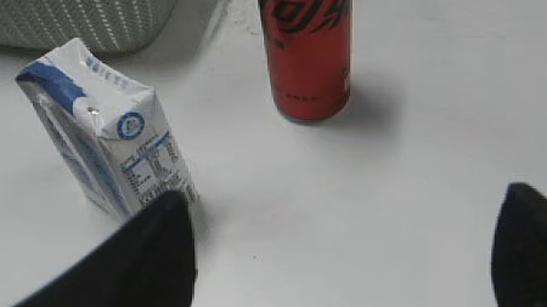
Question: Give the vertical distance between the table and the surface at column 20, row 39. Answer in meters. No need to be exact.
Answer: 0.02 metres

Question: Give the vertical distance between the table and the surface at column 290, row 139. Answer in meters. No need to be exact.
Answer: 0.00 metres

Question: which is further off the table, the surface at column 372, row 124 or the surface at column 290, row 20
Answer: The surface at column 290, row 20

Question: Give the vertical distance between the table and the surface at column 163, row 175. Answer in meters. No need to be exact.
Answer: 0.05 metres

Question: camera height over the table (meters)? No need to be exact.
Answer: 0.31 metres

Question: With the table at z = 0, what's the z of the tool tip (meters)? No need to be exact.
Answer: 0.21 metres

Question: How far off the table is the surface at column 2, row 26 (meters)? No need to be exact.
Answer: 0.04 metres

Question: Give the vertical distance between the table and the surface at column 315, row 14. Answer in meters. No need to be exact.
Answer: 0.10 metres

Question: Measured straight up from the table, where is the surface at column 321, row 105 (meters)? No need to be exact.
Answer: 0.02 metres

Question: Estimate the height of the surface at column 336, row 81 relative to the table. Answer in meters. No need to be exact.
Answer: 0.03 metres

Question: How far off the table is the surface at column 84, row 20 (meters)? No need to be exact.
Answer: 0.05 metres

